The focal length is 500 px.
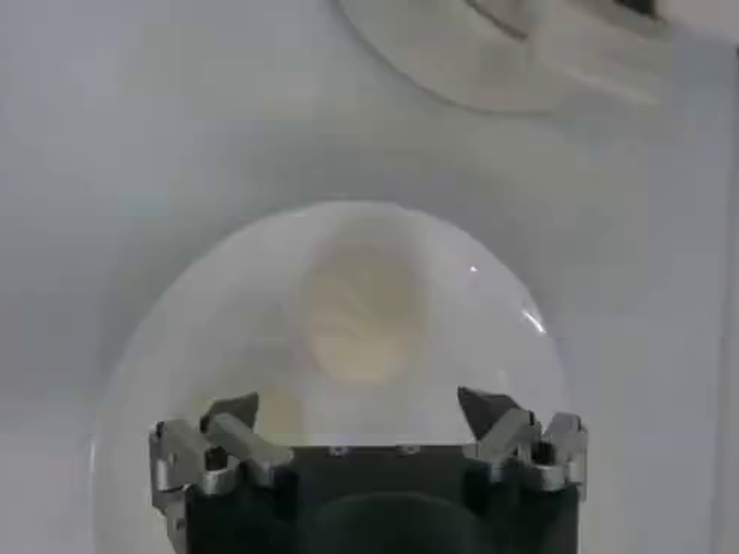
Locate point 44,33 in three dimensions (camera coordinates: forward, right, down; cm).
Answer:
(27.1, -18.3, -13.7)

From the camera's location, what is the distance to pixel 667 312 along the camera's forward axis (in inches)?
17.71

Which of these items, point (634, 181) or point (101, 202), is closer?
point (101, 202)

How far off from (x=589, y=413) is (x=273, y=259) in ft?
0.94

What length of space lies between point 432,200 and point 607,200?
6.61 inches

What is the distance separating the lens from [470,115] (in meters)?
0.38

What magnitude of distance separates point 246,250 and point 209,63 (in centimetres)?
12.1

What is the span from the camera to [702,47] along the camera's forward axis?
1.588 ft

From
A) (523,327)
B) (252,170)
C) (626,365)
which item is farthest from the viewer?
(626,365)

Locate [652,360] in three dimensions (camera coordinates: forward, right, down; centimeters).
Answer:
(44.0, 24.4, 7.2)

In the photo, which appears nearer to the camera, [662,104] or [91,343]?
[91,343]

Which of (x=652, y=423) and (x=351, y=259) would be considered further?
(x=652, y=423)

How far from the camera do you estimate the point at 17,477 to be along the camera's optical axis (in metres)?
0.25

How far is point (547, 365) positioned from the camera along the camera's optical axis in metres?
0.37

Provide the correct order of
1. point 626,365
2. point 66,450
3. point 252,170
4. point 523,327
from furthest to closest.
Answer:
point 626,365 > point 523,327 > point 252,170 > point 66,450

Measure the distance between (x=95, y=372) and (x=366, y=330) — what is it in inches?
6.46

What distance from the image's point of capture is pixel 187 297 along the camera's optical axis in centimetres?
27.7

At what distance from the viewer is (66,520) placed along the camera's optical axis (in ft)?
0.85

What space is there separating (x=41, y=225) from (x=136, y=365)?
0.307ft

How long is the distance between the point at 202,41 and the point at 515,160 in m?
0.24

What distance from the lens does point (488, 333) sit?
357 millimetres

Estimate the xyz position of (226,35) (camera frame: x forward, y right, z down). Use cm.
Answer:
(31.1, -9.1, -15.2)

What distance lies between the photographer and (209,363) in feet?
0.94
